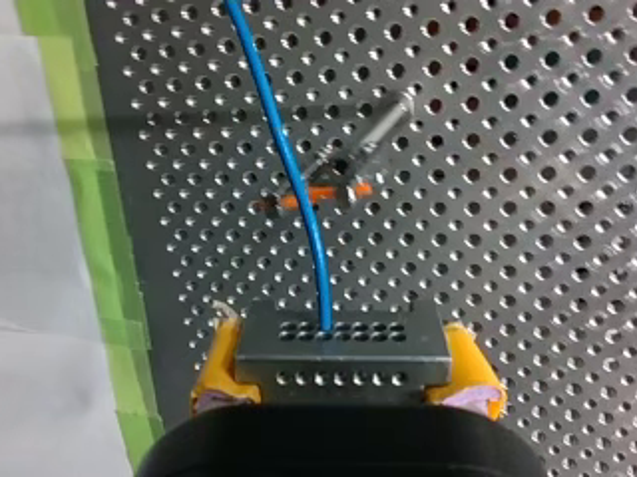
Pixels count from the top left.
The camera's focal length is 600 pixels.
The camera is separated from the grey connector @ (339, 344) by 11 centimetres.
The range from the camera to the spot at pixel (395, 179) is 36 centimetres.
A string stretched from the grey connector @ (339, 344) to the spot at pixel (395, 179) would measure 25 centimetres.
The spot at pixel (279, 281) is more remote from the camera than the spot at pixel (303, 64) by 6 centimetres.
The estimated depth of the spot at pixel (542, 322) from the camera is 36 centimetres.
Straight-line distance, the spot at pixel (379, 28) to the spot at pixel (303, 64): 5 centimetres.
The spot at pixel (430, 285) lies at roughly 38 centimetres from the camera.
